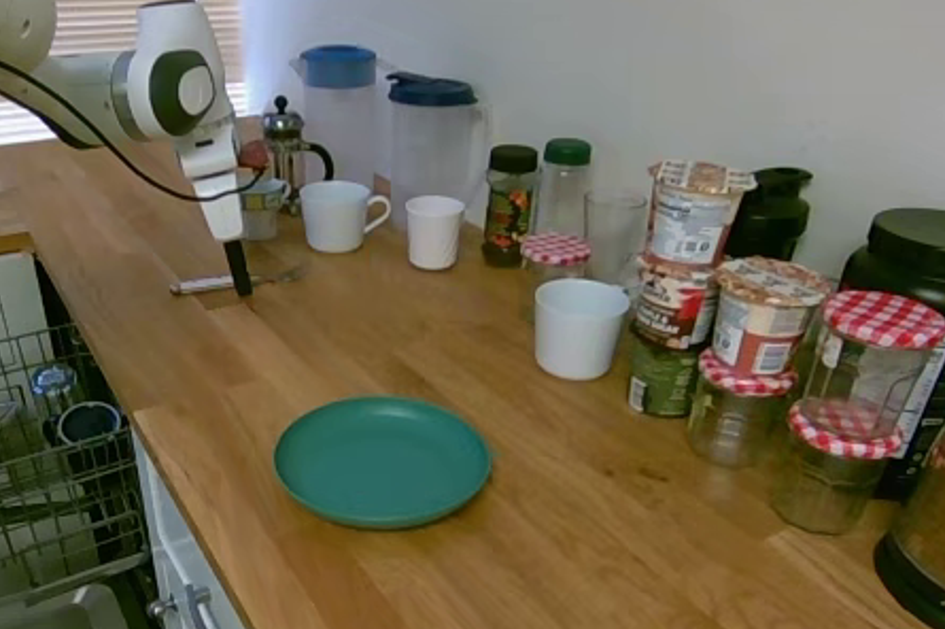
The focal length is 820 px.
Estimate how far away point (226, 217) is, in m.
0.962
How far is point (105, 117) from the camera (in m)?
0.872
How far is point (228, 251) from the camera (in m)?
1.028
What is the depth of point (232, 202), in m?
0.955
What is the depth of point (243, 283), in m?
1.066
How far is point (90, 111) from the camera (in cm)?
87.2
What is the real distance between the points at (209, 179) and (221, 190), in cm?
1.9
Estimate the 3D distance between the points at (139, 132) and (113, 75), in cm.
6.0
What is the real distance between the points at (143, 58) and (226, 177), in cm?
15.5
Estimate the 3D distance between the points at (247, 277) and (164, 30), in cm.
30.4
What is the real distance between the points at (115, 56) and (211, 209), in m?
0.186
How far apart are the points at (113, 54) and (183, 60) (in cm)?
7.8
